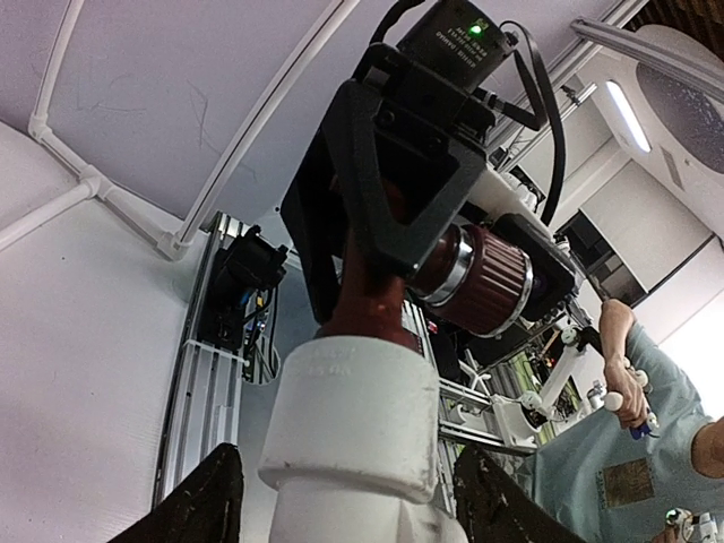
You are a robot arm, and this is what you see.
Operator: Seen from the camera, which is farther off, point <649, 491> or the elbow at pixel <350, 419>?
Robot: Point <649, 491>.
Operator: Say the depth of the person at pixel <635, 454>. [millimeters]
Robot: 649 millimetres.
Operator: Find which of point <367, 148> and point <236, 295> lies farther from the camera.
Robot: Point <236, 295>.
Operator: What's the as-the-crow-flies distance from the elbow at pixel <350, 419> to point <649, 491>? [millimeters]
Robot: 966 millimetres.
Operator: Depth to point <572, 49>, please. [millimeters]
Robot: 525 millimetres.
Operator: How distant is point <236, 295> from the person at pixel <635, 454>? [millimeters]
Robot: 922 millimetres.
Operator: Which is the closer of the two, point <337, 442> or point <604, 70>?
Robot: Point <337, 442>.
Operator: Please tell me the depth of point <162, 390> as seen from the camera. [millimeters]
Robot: 439 millimetres.
